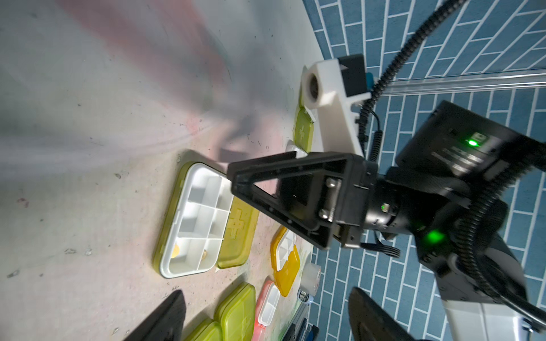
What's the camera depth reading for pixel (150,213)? 151 millimetres
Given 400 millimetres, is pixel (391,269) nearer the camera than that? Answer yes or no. no
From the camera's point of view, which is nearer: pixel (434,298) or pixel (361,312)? pixel (361,312)
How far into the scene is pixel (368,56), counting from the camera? 517 millimetres
